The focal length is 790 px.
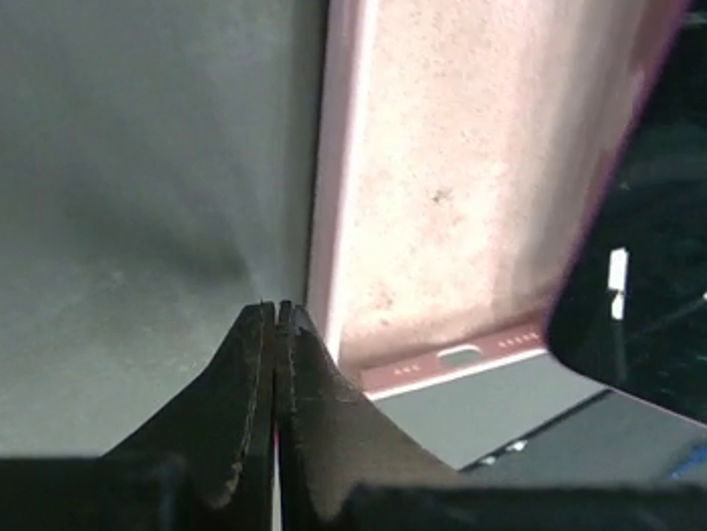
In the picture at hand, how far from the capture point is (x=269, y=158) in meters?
0.139

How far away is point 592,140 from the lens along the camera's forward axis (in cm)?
17.6

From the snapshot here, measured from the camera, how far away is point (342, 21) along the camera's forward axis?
12.1 cm

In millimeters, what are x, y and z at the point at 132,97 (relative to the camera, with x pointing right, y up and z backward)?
(-35, 26, -120)

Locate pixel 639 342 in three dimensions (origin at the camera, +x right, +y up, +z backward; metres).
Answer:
(0.059, -0.016, -0.172)

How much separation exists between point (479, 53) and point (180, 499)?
12.2 cm

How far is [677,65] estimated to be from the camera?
0.473ft

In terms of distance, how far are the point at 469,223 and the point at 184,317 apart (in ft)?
0.206

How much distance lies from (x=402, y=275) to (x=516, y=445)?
94 mm

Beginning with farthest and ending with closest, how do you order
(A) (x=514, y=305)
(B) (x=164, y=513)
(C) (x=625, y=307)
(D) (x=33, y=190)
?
(A) (x=514, y=305) > (C) (x=625, y=307) > (D) (x=33, y=190) > (B) (x=164, y=513)

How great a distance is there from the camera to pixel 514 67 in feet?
0.493

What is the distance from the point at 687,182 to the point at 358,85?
2.63 inches

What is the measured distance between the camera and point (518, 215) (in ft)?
0.582

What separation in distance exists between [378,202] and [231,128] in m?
0.036

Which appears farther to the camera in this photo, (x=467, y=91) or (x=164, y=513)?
(x=467, y=91)

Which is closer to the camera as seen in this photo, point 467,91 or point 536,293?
point 467,91

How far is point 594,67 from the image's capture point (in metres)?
0.163

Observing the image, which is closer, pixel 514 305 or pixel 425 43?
pixel 425 43

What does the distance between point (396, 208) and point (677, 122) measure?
0.175ft

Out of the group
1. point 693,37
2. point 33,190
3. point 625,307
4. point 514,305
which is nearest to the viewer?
point 33,190

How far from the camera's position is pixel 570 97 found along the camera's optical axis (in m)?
0.164

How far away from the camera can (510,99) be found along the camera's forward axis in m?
0.155

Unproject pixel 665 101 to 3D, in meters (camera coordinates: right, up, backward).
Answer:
(0.056, 0.030, -0.148)
